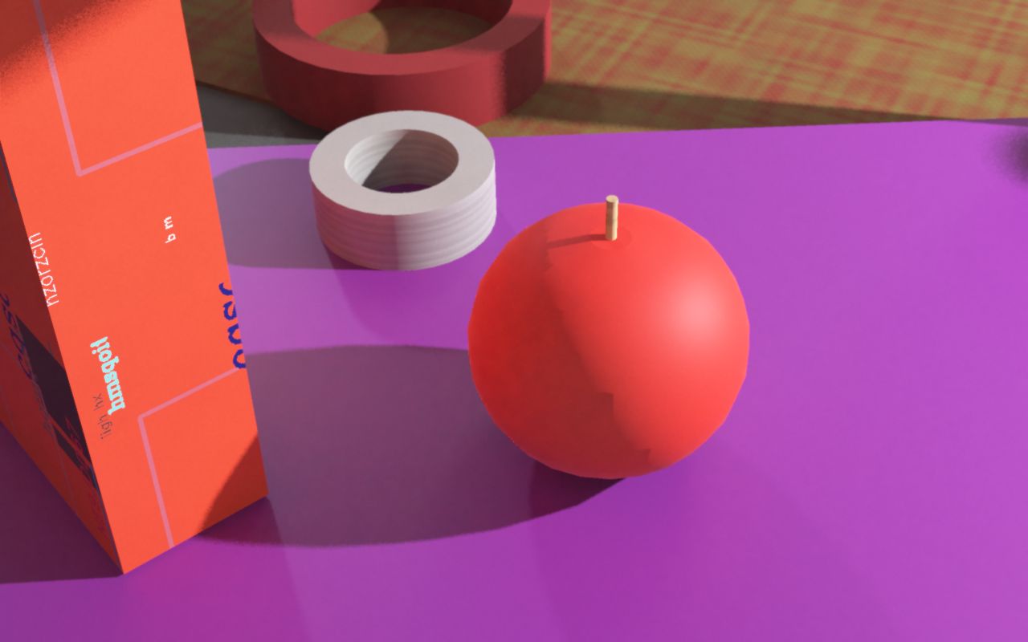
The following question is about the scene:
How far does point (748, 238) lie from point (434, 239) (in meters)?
0.089

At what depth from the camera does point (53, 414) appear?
12.42 inches

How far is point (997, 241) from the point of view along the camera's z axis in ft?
1.365

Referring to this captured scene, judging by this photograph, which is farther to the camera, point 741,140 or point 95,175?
point 741,140

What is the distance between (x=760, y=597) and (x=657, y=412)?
47mm

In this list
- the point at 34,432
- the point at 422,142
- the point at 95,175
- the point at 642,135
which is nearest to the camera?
the point at 95,175

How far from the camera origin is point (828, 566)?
32.7 centimetres

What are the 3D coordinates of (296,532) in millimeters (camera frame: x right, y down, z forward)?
(-49, 48, 338)

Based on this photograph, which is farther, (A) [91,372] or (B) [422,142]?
(B) [422,142]

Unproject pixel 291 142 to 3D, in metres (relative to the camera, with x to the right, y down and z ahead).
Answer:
(-0.072, -0.058, 0.486)

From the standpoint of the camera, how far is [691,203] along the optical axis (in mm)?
432

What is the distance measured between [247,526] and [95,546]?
0.034 m

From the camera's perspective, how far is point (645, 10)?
1.788 ft

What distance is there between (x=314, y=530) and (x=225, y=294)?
0.064 metres

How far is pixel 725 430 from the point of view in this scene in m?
0.361

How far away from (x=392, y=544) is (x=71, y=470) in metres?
0.072

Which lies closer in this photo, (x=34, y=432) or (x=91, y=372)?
(x=91, y=372)

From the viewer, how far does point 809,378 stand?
1.228 ft

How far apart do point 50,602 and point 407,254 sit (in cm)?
13.5

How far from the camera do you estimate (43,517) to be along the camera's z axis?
34.3 centimetres

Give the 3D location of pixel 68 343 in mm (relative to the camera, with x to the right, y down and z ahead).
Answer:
(-86, 4, 286)

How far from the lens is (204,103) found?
50.5 centimetres

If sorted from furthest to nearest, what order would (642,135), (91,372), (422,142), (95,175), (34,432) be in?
(642,135) > (422,142) > (34,432) > (91,372) > (95,175)
